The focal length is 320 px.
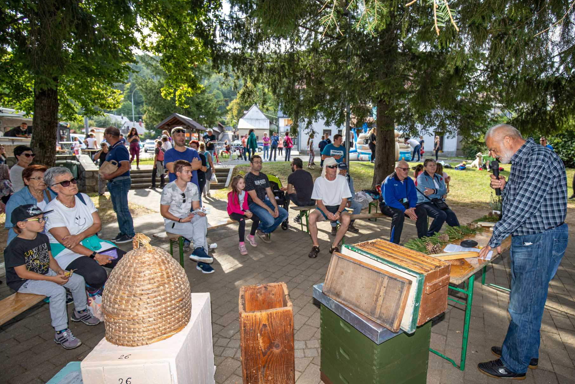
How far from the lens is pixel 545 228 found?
2.54 meters

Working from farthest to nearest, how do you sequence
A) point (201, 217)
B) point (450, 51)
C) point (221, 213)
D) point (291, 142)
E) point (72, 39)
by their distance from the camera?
point (291, 142) → point (221, 213) → point (72, 39) → point (201, 217) → point (450, 51)

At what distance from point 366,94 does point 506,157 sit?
211 inches

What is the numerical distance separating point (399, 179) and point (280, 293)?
396 cm

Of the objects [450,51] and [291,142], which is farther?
[291,142]

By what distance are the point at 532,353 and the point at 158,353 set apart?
2998 mm

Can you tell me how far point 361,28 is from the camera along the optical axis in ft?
24.2

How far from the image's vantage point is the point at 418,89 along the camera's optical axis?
6.45m

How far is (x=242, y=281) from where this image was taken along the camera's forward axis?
467 cm

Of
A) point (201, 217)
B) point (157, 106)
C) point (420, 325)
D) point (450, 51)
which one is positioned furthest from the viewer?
point (157, 106)

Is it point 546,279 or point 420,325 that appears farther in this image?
point 546,279

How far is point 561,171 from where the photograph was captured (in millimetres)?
2558

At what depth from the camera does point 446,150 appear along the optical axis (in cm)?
2943

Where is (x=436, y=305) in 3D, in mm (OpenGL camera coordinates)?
(1046, -799, -2198)

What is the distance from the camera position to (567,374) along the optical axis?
9.13ft

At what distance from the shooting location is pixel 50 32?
205 inches

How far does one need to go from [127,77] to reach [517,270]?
41.4ft

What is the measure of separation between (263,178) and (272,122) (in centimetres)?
5288

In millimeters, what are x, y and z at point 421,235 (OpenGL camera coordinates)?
(2427, -787, -5662)

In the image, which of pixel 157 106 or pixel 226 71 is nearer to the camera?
pixel 226 71

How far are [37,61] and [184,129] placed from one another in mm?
2423

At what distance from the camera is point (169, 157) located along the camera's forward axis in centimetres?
604

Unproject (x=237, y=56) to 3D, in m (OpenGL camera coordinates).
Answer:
(-1.44, 3.92, -9.33)
